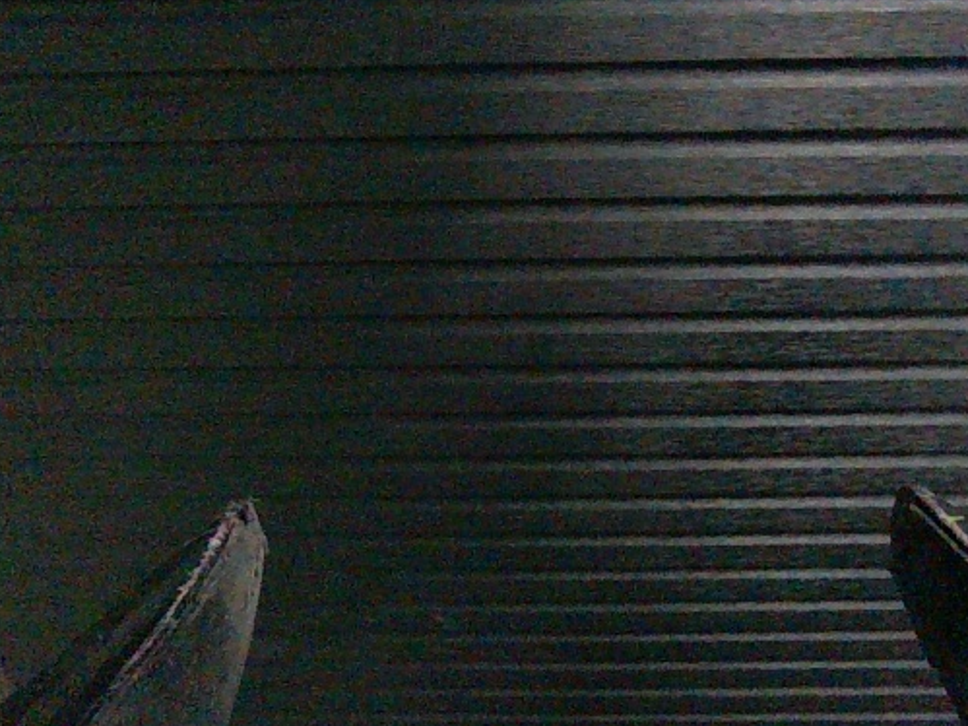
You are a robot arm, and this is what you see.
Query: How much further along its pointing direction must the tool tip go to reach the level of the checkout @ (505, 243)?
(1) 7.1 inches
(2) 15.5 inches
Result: (1)
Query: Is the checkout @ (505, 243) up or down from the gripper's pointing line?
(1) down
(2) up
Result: (1)
